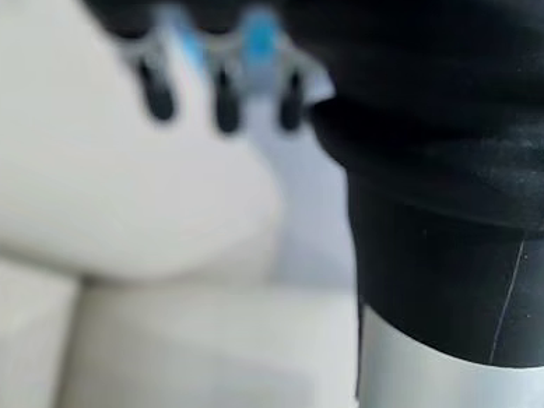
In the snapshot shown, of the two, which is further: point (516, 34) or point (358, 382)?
point (358, 382)

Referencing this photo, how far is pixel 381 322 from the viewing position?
9.3 centimetres

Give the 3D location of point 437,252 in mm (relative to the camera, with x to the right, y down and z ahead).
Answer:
(30, 9, 78)

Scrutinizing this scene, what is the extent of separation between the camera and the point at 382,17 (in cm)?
6.3

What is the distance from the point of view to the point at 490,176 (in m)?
0.064

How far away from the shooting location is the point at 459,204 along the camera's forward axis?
0.067m

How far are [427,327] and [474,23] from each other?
0.056 m

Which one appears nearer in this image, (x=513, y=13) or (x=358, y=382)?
(x=513, y=13)

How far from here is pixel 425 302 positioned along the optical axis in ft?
0.273

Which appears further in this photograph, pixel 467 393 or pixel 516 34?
pixel 467 393

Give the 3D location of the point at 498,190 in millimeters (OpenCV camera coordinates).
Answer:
(33, -2, 64)

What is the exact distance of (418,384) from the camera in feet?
0.293

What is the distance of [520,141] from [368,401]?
0.069m

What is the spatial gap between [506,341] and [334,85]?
5.7 centimetres

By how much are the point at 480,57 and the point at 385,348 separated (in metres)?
0.061

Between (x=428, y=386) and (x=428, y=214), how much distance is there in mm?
38

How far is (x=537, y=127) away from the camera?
0.210 feet

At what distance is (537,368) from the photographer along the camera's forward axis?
0.274 ft

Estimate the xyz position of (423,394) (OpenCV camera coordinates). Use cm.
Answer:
(3.1, 3.9, 8.9)

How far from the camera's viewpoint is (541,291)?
0.250 feet

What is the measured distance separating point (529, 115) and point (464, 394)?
56mm
